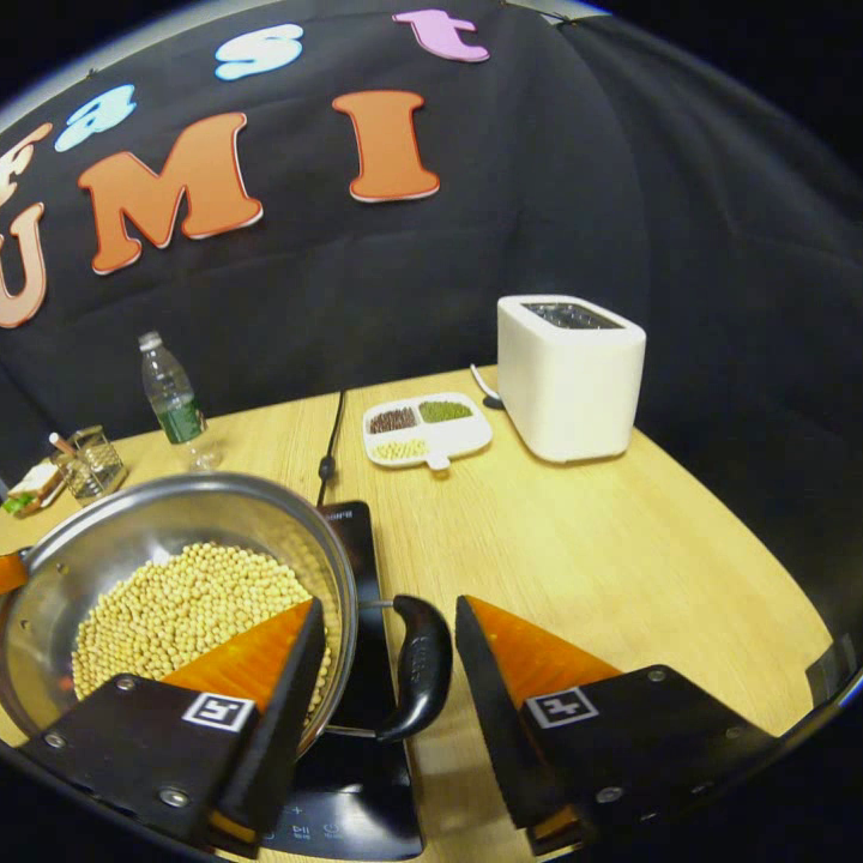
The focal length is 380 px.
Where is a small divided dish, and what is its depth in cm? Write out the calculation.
Pixel: (433, 427)
Edge pixels: (363, 445), (487, 422)
Size in the image = sqrt((487 - 363)^2 + (445 - 422)^2) = 126 px
True size: about 15.2 cm
Depth = focal length * true size / size in the image = 380 * 15.2 / 126 = 45.8 cm
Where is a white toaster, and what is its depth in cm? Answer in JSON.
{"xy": [571, 345], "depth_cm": 28.6}
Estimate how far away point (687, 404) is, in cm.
64.5
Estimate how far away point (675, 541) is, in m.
0.25
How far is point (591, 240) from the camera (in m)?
0.57
